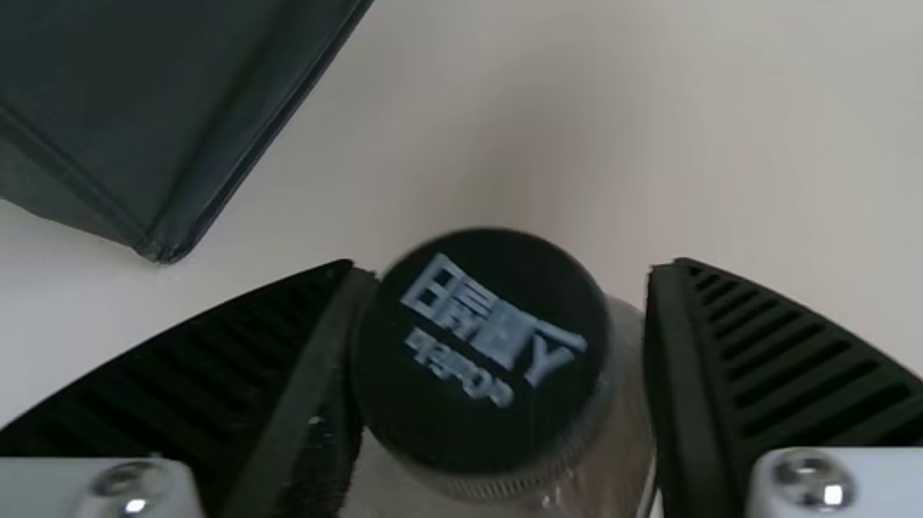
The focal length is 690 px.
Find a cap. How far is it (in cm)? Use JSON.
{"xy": [480, 340], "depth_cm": 10.1}
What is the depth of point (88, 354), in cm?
26.7
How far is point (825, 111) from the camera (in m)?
0.32
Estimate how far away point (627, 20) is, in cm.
34.5
